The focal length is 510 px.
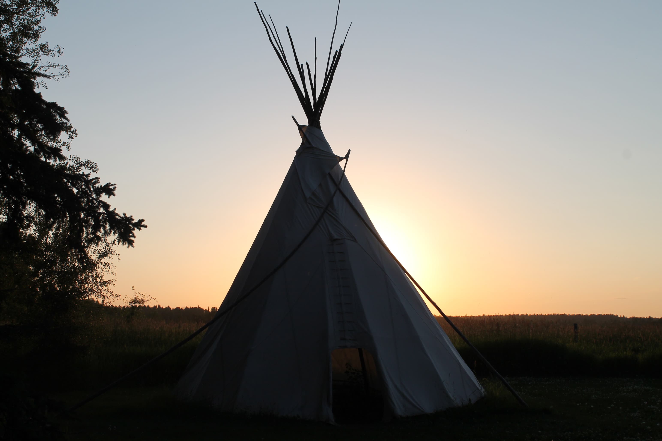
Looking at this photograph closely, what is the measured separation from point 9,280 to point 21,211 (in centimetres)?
430

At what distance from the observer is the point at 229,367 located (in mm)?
6559

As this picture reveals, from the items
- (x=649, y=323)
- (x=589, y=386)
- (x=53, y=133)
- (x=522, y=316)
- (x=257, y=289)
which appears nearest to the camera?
(x=53, y=133)

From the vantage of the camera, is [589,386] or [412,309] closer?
[412,309]

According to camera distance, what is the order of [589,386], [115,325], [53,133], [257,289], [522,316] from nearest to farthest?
[53,133]
[257,289]
[589,386]
[115,325]
[522,316]

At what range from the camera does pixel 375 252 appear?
7.45 metres

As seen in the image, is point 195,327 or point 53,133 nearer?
point 53,133

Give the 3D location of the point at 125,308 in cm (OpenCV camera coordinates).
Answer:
(-601, 257, 1488)

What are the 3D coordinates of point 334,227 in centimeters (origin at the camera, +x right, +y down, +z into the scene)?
(5, 9, 739)

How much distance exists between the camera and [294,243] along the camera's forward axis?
723 cm

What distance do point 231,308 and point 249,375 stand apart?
0.91 metres

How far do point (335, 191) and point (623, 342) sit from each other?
10543mm

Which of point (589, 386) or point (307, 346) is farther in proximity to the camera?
point (589, 386)

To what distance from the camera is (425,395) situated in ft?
20.4

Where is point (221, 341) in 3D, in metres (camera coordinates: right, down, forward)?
(-1.48, 1.64, 6.88)

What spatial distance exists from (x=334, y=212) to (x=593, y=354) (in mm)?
7866

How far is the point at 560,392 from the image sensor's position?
8461 mm

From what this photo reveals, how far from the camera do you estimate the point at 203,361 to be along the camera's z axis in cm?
714

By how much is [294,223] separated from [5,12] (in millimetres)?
5294

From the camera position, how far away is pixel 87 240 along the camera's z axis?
6.04 m

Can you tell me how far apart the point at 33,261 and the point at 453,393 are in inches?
332

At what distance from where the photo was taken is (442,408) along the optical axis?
6.23 metres

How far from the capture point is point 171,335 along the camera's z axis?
13570 mm
